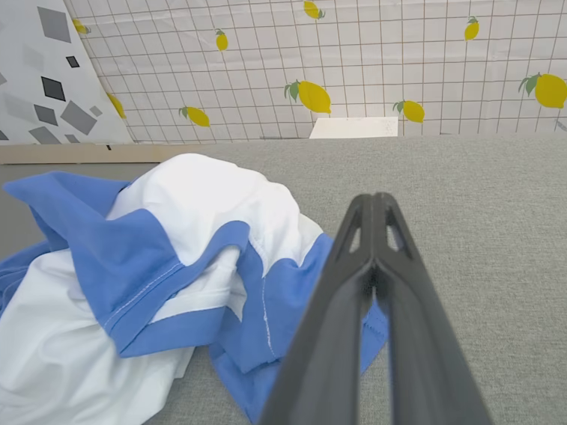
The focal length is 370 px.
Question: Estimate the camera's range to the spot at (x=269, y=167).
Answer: 0.421 metres.

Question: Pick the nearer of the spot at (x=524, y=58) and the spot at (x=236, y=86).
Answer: The spot at (x=524, y=58).

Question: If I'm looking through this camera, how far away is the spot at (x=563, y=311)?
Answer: 0.212 metres.

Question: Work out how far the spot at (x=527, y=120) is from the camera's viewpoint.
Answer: 0.781 metres.

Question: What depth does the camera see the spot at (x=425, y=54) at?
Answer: 0.757 metres.

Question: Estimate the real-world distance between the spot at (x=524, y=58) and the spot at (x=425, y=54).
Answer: 0.217 metres.

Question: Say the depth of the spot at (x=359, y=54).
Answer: 0.800 metres.

